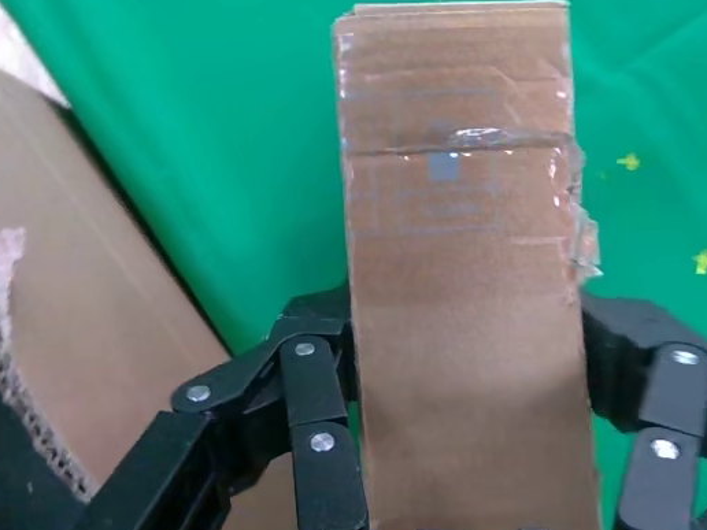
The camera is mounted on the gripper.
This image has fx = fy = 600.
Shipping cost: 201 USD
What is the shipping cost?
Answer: The shipping cost is 201 USD.
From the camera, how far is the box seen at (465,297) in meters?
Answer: Looks like 0.128 meters.
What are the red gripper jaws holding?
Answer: The jaws are black, holding brown cardboard.
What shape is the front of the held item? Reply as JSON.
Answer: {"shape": "rectangle"}
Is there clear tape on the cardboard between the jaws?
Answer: Yes, clear tape is stuck on it.
